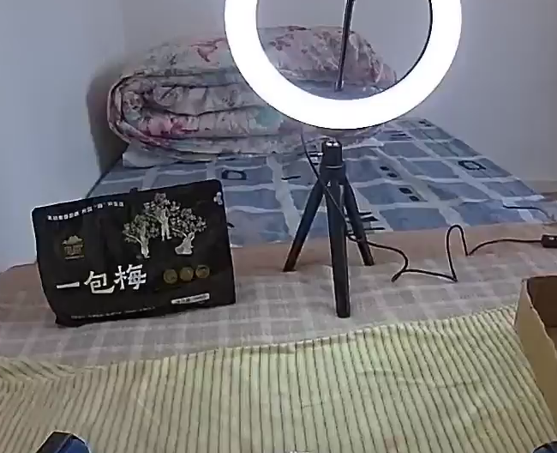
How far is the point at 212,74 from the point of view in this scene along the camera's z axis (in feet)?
4.154

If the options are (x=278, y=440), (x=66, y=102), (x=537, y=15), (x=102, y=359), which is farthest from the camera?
(x=537, y=15)

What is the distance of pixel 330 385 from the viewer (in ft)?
1.587

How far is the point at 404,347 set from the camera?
531mm

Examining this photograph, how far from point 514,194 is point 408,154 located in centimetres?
36.6

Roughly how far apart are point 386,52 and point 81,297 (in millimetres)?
1504

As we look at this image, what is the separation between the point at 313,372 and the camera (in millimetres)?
504

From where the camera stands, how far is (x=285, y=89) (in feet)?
1.886

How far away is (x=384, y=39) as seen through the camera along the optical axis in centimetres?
176.7

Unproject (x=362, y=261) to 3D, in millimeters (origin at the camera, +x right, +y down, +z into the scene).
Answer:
(118, 48, 734)

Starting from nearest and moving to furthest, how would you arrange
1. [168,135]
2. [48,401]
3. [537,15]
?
[48,401]
[168,135]
[537,15]

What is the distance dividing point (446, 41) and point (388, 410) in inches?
15.73

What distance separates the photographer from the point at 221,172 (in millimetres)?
1251

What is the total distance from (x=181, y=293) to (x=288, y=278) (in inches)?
5.84

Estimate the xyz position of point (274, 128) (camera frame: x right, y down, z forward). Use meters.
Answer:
(-0.011, -0.255, 1.357)

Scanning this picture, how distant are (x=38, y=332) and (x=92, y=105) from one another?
0.848 m

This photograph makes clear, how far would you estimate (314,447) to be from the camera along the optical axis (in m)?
0.411

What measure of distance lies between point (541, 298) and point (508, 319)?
0.051 meters

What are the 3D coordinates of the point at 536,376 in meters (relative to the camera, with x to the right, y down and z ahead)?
(0.252, 0.141, 0.458)

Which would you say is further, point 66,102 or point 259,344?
point 66,102

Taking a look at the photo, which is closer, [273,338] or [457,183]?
[273,338]

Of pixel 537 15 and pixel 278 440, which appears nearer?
pixel 278 440

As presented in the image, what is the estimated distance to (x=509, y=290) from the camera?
2.079 feet
